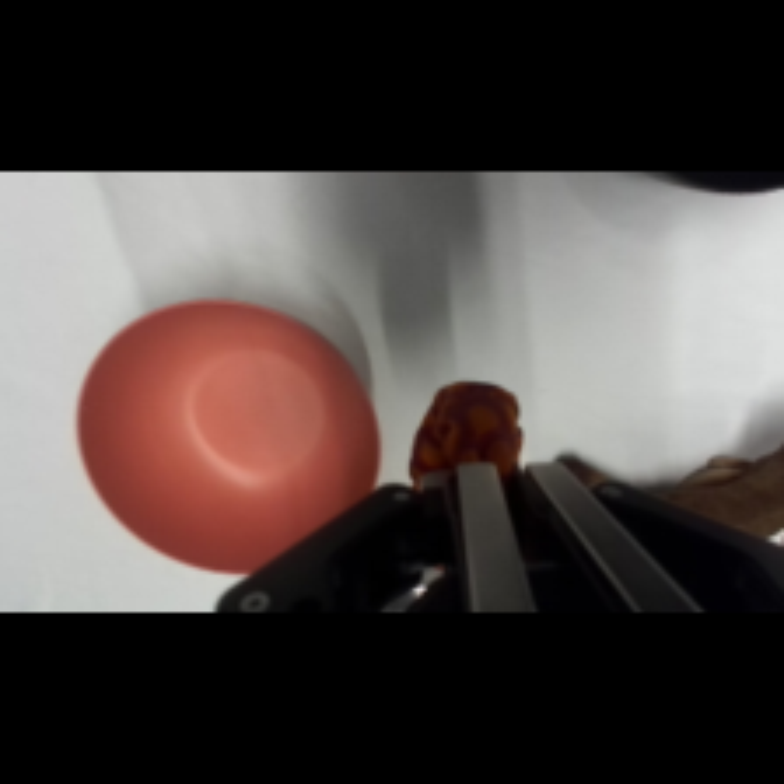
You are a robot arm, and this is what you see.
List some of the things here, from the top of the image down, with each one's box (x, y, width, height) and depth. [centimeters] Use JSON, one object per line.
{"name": "red bowl", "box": [77, 301, 301, 273], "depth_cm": 30.5}
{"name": "brown cloth object", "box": [410, 382, 115, 104], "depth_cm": 13.9}
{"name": "brown cloth object", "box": [564, 448, 220, 91], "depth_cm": 30.3}

